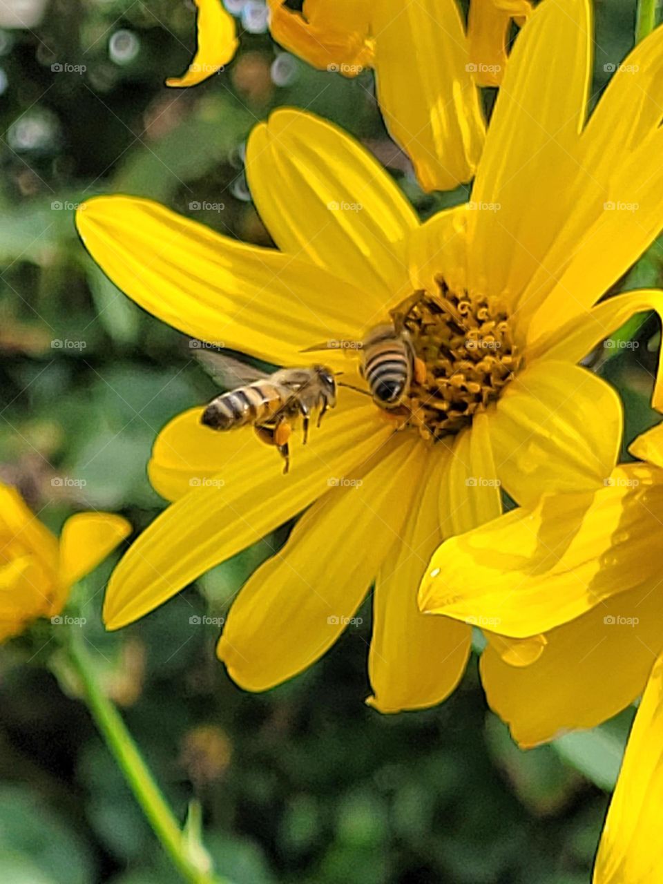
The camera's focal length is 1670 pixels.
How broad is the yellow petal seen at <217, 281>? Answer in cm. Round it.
1 centimetre, roughly.
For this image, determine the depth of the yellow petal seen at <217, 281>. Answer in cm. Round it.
Somewhere near 15 centimetres.
